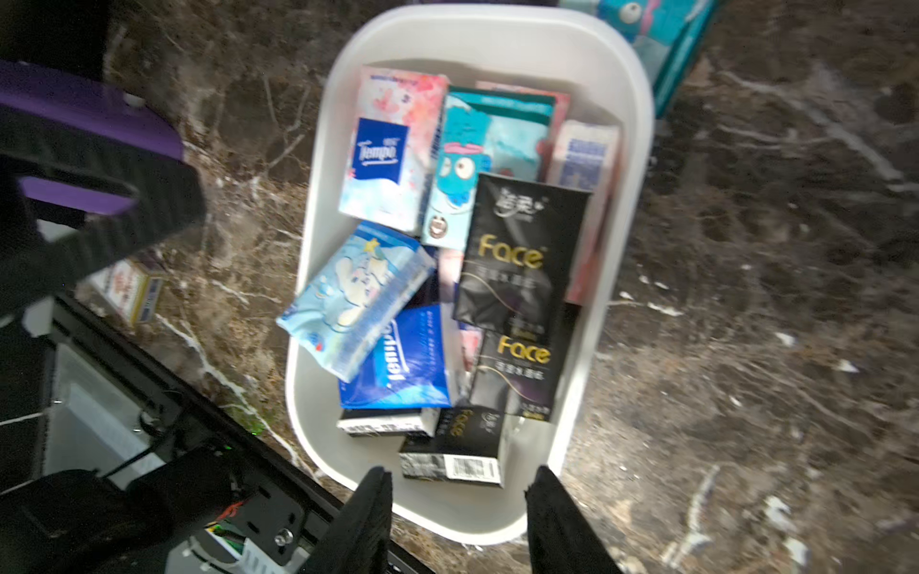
Own-frame vertical TCP shift toward the black Face pack at pixel <528, 216> = up
sideways move to the white-and-blue pack at pixel <336, 319> = left: 0.058 m
remaining stroke from the jaw tips to the white-and-blue pack at pixel <336, 319> = 0.070 m
approach-axis distance from the jaw tips to the black Face pack at pixel <528, 216> = 0.070 m
